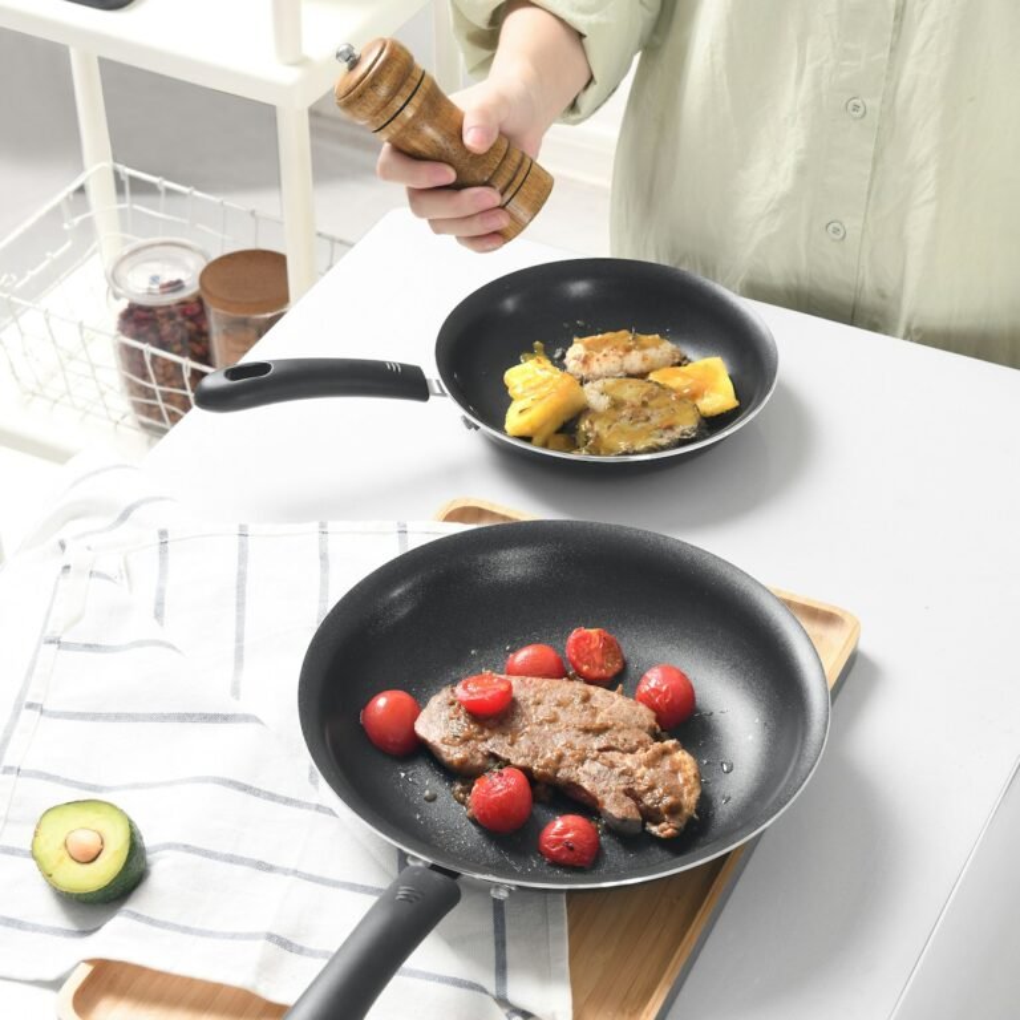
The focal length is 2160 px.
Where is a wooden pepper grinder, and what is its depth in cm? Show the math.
Location: (433, 126)
Edges: (338, 52), (539, 206)
Apparent span = √((539 − 338)² + (206 − 52)²) = 253 px
Physical span ≈ 14.6 cm
Depth = focal length × physical span / apparent span = 2160 × 14.6 / 253 = 124.6 cm
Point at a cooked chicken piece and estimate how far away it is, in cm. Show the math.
Location: (620, 355)
Edges: (566, 359), (681, 351)
Apparent span = √((681 − 566)² + (359 − 351)²) = 115 px
Physical span ≈ 7.2 cm
Depth = focal length × physical span / apparent span = 2160 × 7.2 / 115 = 135.2 cm
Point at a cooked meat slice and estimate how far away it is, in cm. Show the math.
Location: (574, 751)
Edges: (425, 705), (699, 788)
Apparent span = √((699 − 425)² + (788 − 705)²) = 286 px
Physical span ≈ 14.6 cm
Depth = focal length × physical span / apparent span = 2160 × 14.6 / 286 = 110.3 cm
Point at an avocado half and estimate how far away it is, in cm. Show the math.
Location: (89, 850)
Edges: (36, 826), (142, 875)
Apparent span = √((142 − 36)² + (875 − 826)²) = 117 px
Physical span ≈ 5.7 cm
Depth = focal length × physical span / apparent span = 2160 × 5.7 / 117 = 105.2 cm
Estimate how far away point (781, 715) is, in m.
1.124
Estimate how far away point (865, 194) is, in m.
1.397
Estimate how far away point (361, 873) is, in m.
1.074
